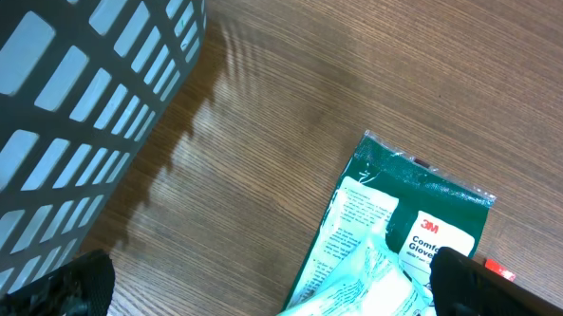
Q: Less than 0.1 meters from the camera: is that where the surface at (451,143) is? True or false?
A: false
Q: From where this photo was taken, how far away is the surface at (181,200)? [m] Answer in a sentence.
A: The photo places the surface at (181,200) at a depth of 0.274 meters.
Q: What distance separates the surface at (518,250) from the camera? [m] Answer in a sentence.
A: The surface at (518,250) lies at roughly 0.288 meters from the camera.
